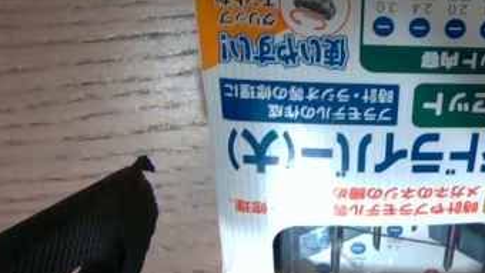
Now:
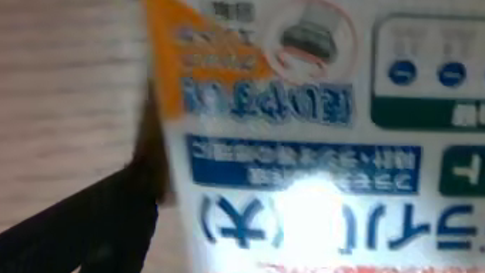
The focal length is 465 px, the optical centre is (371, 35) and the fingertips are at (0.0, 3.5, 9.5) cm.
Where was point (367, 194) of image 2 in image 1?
[357, 125]
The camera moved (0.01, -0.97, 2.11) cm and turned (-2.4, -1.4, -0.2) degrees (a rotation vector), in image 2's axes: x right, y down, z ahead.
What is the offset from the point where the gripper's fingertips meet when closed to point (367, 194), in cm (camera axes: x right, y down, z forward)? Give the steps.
In image 1: (357, 125)
Lens distortion: small
Corrected for the turn = (357, 125) rotated by (2.4, 1.4, 0.2) degrees = (368, 105)
Disparity in y = 105 - 194 = -89 px
Pixels from centre = 105 - 35 = 70 px
Depth = (focal length × move down - pixels from centre × move ahead) / disparity = (465 × (-0.97) - 70 × 2.11) / (-89) = (-451.05 - 147.7) / (-89) = -598.75 / (-89) = 6.7 cm
Right of the camera = (x - centre x) × depth / focal length = (367 - 371) × 6.7 / 465 = -0.1 cm
Down from the camera = (y - centre y) × depth / focal length = (194 - 35) × 6.7 / 465 = 2.3 cm
From the fingertips = (right, down, depth) - fingertips = (-0.1, 2.3, 6.7) - (0.0, 3.5, 9.5) = (-0.1, -1.2, -2.8) cm
Between the fingers? no
